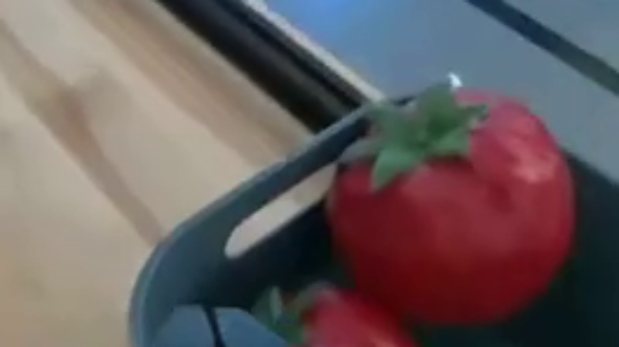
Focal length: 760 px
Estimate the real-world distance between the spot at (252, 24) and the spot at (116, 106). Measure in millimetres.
77 millimetres.
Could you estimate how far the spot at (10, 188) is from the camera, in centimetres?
30.4 centimetres.
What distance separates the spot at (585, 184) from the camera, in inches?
10.4 inches.
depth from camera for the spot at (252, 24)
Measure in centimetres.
37.1 centimetres.
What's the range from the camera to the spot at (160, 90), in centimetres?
35.6 centimetres.
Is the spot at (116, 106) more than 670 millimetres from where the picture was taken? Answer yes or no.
No.
